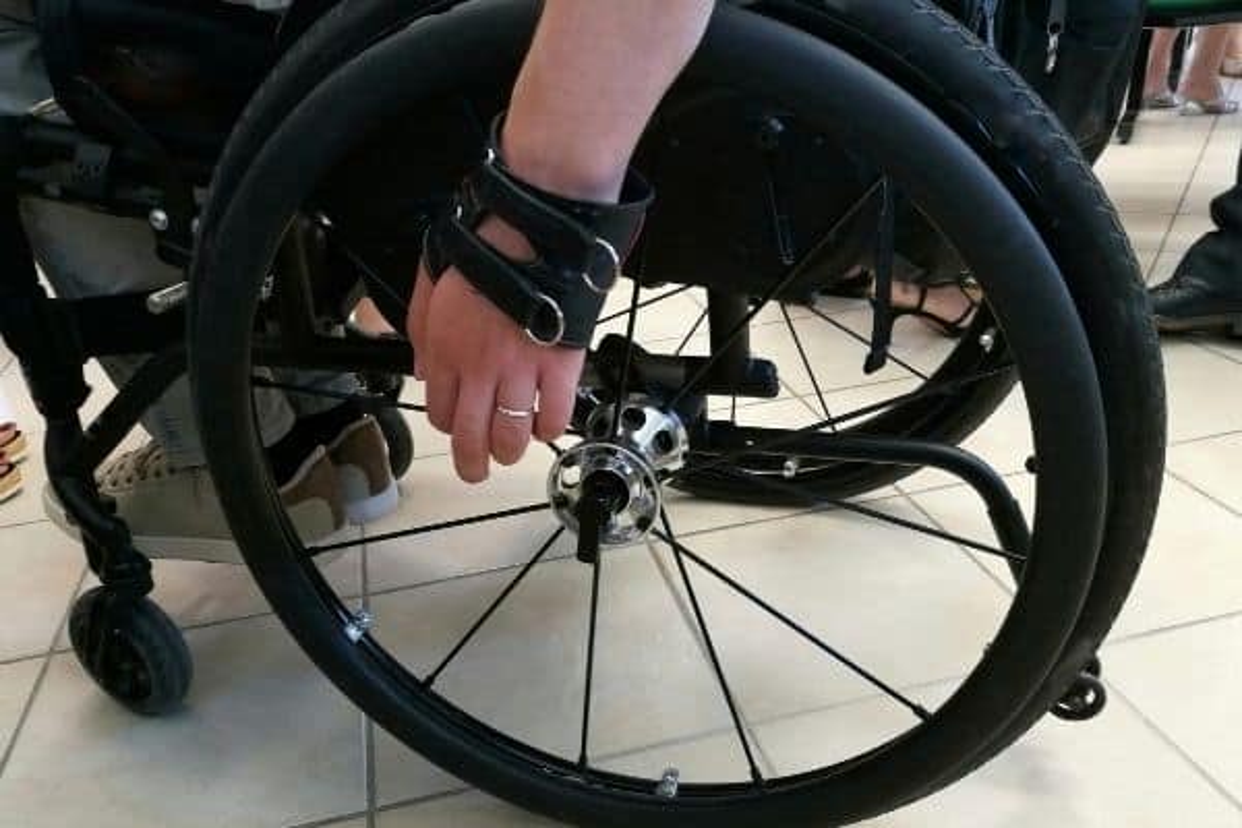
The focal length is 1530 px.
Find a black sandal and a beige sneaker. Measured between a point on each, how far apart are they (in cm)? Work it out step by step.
Black sandal: at (934, 317), depth ≈ 164.4 cm
Beige sneaker: at (197, 508), depth ≈ 117.9 cm
Offset across the image ≈ 68.4 cm
Depth offset = 164.4 - 117.9 = 46.5 cm
Distance = √(offset across the image² + depth offset²) = √(68.4² + 46.5²) = 82.7 cm
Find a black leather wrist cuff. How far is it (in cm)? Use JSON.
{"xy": [553, 241], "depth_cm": 78.1}
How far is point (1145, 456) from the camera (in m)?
0.822
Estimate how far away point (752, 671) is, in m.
1.138
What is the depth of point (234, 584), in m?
1.275
